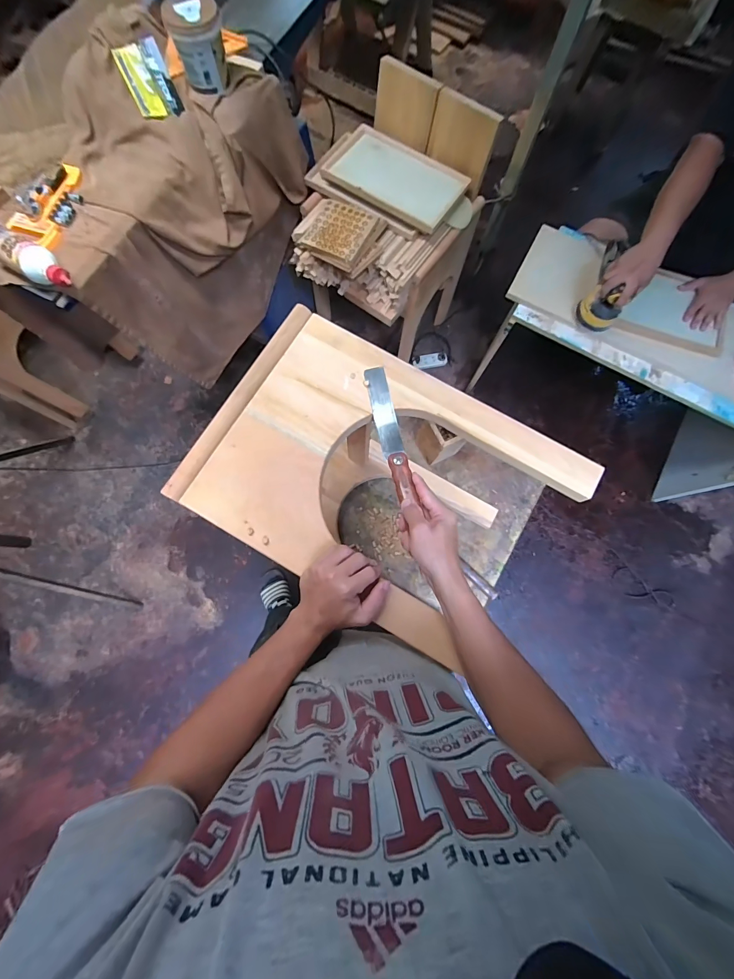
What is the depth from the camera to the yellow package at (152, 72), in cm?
86.4
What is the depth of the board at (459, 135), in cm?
108.1
